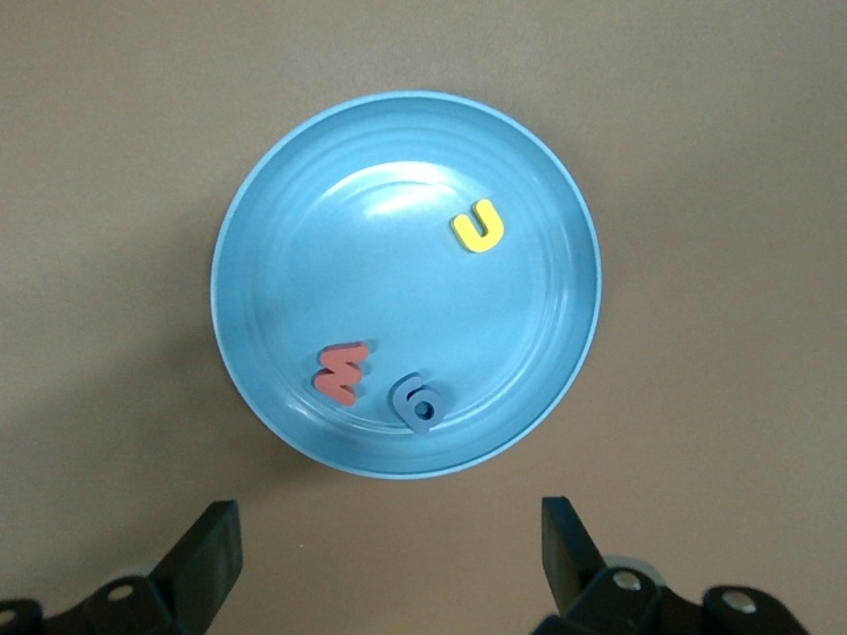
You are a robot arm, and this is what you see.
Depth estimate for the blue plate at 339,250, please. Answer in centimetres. 26.6 centimetres.
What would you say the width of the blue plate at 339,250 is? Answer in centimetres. 19.4 centimetres.
